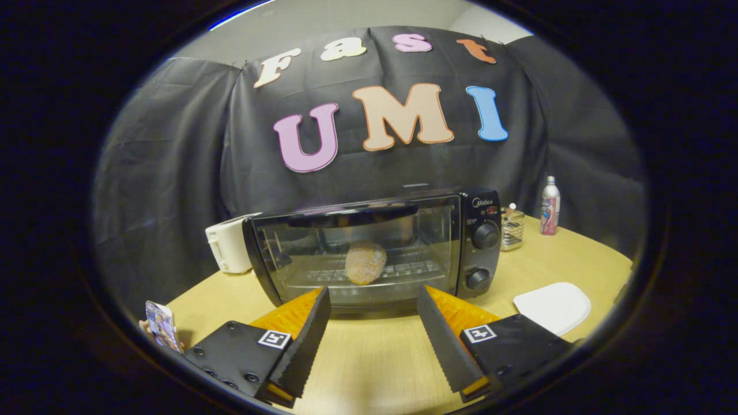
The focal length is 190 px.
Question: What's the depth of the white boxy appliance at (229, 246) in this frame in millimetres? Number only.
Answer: 414

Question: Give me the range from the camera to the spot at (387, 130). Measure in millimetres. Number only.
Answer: 642

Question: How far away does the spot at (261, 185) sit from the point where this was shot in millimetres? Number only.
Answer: 755

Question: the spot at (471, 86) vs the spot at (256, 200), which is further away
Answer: spot at (256, 200)

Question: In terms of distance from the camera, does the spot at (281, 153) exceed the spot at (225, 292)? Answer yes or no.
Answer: yes

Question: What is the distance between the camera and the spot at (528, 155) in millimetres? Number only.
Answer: 606

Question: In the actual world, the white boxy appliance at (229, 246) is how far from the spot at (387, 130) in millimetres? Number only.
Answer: 694

